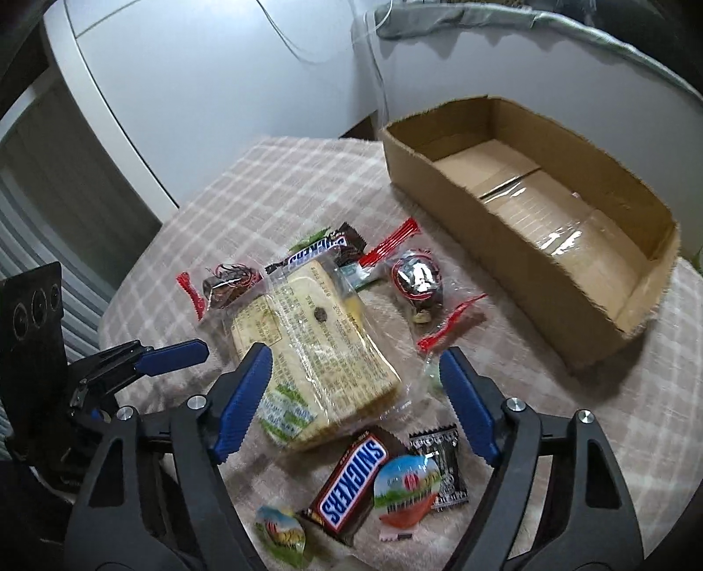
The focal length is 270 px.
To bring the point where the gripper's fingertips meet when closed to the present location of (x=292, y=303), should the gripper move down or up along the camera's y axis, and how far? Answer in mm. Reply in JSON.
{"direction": "up", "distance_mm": 21}

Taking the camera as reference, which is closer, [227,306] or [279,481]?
[279,481]

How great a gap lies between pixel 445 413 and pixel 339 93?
704 millimetres

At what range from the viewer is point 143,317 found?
25.2 cm

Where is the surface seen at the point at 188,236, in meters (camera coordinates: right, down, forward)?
(-0.225, -0.056, 0.319)

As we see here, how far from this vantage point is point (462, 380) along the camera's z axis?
0.286ft

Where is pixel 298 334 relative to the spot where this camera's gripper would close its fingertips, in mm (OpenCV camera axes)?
(-32, -4, 21)

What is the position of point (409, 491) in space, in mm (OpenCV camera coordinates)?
(28, 104, 100)

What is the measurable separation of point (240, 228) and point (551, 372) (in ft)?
1.077

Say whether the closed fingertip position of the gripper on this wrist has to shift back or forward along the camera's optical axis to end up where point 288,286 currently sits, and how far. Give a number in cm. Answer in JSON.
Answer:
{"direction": "forward", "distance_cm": 4.1}

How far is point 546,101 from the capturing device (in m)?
0.393

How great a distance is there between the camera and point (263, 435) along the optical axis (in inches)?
6.09

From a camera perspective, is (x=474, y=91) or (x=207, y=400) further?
(x=474, y=91)

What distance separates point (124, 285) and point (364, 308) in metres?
0.376

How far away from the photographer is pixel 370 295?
20.3 cm

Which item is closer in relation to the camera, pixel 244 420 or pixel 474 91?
pixel 244 420

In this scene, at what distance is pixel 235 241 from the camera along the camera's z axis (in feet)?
0.920

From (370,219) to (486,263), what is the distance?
114mm

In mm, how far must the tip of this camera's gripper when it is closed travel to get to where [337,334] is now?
22

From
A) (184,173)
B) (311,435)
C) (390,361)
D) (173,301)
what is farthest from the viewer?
(184,173)

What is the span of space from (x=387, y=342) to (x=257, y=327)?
86 millimetres

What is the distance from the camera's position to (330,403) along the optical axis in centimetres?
12.8

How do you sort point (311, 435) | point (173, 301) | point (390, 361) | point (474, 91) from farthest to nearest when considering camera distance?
point (474, 91)
point (173, 301)
point (390, 361)
point (311, 435)

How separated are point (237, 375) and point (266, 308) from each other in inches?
3.27

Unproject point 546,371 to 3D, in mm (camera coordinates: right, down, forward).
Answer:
(127, 61, 136)

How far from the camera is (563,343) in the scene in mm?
129

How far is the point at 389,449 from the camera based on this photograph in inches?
4.99
